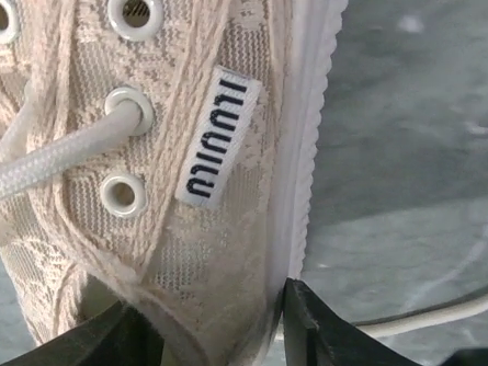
If the hand sits mid-frame, which side of it, right or left, has less room to spare because of the sneaker?
Answer: Left
Bucketing x into two bins where bin 0 is the right half, which does the sneaker fall in, column 1 or column 0?
Answer: Column 1
